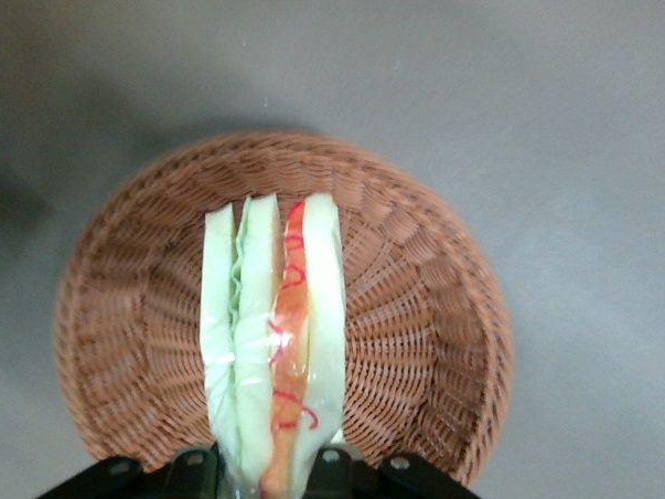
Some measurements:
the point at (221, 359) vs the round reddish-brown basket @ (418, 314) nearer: the point at (221, 359)
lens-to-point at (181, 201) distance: 276 millimeters
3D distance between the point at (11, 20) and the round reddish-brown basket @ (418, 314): 350 millimeters
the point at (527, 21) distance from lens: 273 millimeters
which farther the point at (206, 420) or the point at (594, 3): the point at (206, 420)
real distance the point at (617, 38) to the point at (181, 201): 296 millimeters
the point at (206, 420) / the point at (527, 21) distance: 355 millimeters
